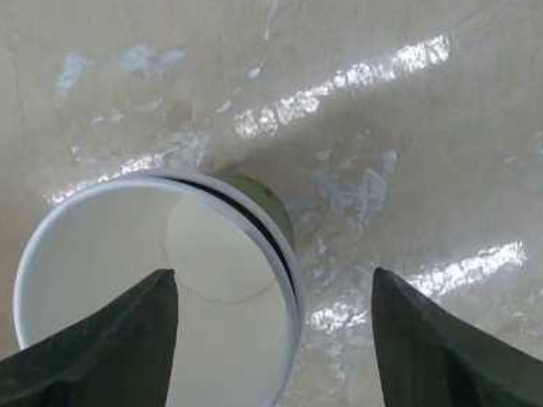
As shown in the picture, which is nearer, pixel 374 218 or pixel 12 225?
pixel 374 218

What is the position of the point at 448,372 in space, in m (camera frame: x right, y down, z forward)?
(0.026, 0.025, 0.081)

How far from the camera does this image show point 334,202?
0.924 feet

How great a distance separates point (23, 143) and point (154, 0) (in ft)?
0.339

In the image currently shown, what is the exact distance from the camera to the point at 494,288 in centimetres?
27.8

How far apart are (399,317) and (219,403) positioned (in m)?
0.096

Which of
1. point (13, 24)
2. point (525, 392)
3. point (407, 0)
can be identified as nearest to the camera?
point (525, 392)

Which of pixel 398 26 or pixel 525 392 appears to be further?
pixel 398 26

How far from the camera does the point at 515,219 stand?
27.2 cm

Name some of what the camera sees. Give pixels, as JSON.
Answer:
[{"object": "cup", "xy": [98, 277]}]

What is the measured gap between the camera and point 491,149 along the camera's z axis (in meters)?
0.268

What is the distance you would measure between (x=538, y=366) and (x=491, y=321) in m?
0.216

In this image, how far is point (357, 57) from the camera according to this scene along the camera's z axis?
0.269m

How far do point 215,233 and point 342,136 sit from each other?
83mm

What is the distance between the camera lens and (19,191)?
0.303m

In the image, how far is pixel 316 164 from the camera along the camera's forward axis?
28.0cm

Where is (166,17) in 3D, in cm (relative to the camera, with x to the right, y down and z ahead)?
(-5.2, -9.2, 27.8)

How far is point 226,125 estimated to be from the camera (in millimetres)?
282
